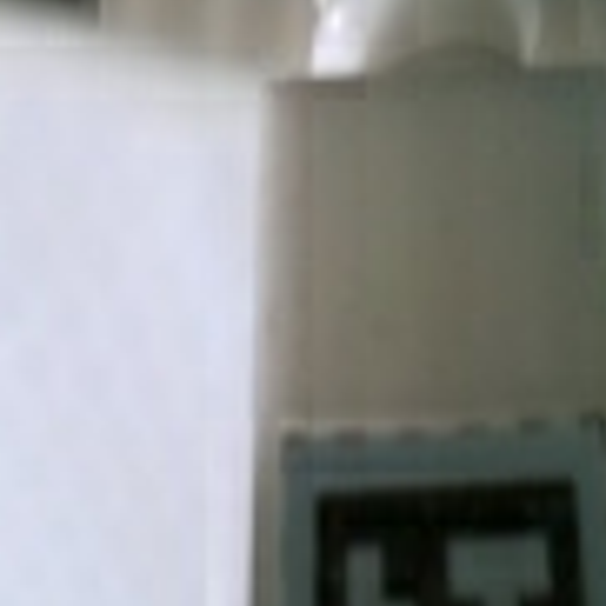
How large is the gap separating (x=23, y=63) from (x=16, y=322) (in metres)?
0.067

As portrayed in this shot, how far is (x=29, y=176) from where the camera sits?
170 millimetres

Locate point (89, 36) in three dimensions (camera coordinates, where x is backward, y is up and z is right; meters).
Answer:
(-0.120, 0.017, -0.024)

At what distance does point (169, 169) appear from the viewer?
169 millimetres

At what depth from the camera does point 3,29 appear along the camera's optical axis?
0.390 feet

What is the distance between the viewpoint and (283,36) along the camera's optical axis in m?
0.126

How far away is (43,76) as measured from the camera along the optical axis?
12.2cm

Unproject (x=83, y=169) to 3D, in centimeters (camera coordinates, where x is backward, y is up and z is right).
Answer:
(-16.9, 1.2, -3.5)

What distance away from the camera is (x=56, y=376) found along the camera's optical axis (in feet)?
0.619

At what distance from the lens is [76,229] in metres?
0.174

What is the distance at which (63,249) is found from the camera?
0.578ft

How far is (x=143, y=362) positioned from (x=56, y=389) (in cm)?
1.6

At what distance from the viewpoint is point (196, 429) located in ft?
0.639

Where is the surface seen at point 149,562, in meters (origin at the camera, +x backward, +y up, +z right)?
(-0.210, -0.028, -0.030)
